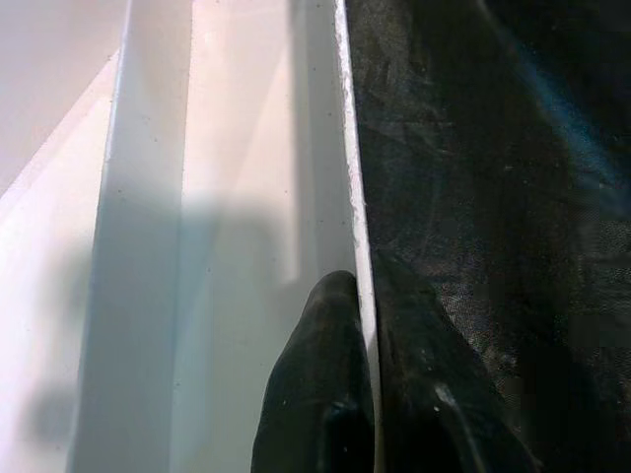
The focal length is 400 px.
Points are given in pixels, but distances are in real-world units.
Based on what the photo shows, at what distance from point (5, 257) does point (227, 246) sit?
0.114m

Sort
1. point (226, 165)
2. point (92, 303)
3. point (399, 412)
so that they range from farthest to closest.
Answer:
1. point (226, 165)
2. point (92, 303)
3. point (399, 412)

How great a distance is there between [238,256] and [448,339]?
0.329ft

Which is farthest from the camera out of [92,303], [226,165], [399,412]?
[226,165]

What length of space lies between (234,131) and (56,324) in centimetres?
10.9

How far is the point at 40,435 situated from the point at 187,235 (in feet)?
0.291

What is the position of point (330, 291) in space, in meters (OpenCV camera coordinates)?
(0.002, 0.011, 0.079)

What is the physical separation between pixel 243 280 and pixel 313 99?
8.6 cm

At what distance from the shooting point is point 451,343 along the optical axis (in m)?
0.064

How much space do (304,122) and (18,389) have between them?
0.505 feet

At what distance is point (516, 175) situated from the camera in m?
0.148

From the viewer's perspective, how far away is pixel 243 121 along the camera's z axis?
17.7 centimetres

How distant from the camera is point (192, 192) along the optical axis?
0.551 feet

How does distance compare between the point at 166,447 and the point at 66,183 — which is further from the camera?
the point at 66,183

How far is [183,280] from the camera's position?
15.2cm

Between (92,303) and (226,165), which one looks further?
(226,165)

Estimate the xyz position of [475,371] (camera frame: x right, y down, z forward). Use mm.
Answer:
(24, 21, 62)

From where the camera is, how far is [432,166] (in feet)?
0.512

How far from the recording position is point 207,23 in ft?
0.701

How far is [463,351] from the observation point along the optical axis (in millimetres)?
64

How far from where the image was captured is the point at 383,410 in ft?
0.228

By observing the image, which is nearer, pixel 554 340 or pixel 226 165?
pixel 554 340

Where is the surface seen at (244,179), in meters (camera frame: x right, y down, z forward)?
(-0.031, -0.024, 0.165)
